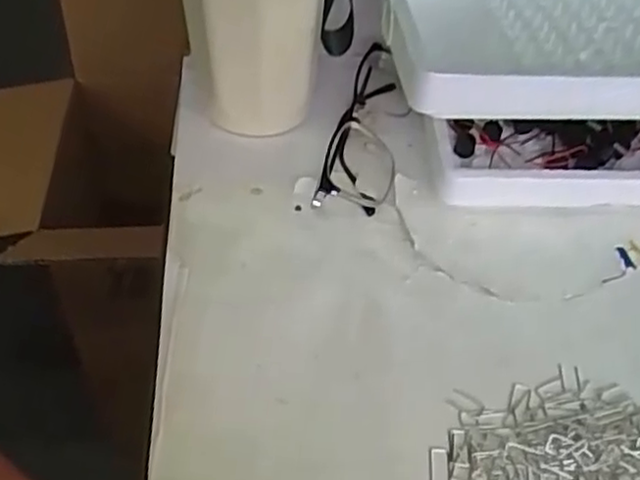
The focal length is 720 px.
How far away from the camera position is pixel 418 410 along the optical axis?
31.2 cm

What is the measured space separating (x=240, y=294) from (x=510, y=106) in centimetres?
16.2

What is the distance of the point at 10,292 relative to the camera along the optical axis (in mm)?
946

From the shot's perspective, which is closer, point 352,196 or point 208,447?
point 208,447

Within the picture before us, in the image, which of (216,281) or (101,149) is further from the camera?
(101,149)

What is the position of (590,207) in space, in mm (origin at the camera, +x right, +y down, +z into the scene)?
(151, -18, 397)

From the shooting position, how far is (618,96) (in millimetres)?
349

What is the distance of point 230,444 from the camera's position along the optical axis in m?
0.299

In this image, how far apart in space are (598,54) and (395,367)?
0.670 feet

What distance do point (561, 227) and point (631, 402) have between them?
108mm

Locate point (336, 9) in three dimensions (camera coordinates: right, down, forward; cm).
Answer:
(1.0, -14.5, 44.8)

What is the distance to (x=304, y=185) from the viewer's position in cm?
40.7

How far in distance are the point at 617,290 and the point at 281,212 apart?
18.3cm

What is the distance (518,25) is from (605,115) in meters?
0.083

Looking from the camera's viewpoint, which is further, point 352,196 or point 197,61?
point 197,61

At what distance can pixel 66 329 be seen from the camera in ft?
3.107

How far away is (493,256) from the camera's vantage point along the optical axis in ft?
1.252

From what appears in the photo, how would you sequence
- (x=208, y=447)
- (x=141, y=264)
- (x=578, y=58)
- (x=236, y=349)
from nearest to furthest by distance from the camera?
(x=208, y=447) < (x=236, y=349) < (x=578, y=58) < (x=141, y=264)

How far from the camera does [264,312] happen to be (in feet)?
1.152

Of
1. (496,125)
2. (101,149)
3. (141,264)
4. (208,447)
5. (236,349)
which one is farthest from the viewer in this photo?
(101,149)

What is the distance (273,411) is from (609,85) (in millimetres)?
221

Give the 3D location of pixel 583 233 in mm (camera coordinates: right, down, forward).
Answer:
(145, -4, 392)

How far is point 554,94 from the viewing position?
0.342m
